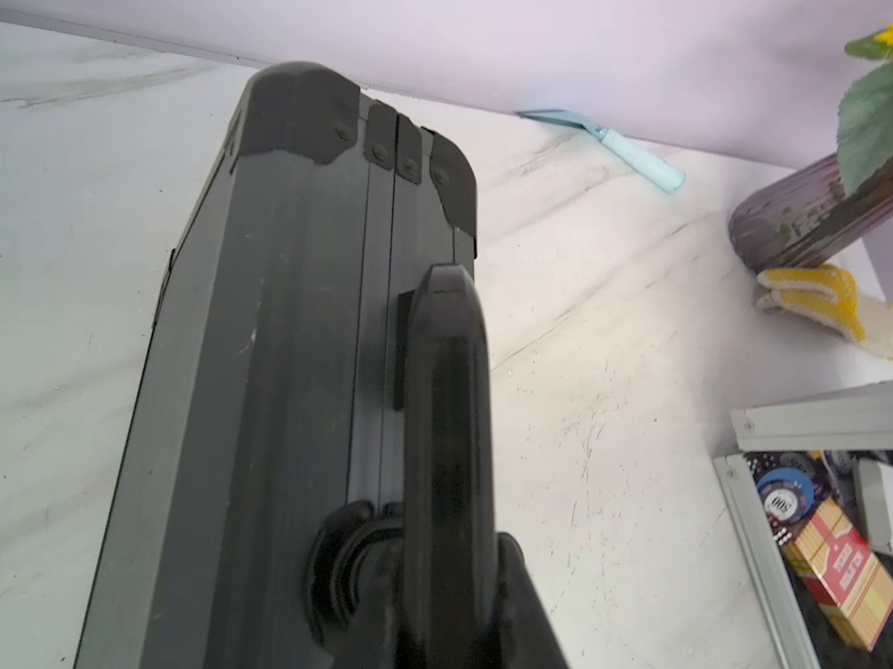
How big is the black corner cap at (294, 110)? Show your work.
Real size ≈ 3.6 cm
Opposite edges: (246, 105), (358, 118)
Size in the image = √((358 - 246)² + (118 - 105)²) = 113 px
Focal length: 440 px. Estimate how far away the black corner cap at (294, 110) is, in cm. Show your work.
Depth = focal length × real size / size in the image = 440 × 3.6 / 113 = 14.0 cm
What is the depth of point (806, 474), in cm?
39.8
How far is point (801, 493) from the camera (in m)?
0.389
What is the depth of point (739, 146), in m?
0.577
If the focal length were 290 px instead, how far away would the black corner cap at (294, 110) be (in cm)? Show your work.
Depth = focal length × real size / size in the image = 290 × 3.6 / 113 = 9.2 cm
